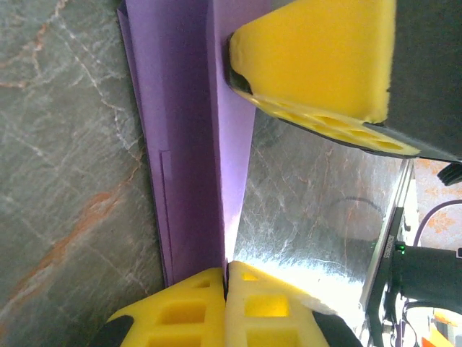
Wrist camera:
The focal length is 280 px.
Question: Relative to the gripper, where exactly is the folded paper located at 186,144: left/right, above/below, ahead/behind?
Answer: 1.4 centimetres left, then 4.1 centimetres up, then 1.5 centimetres forward

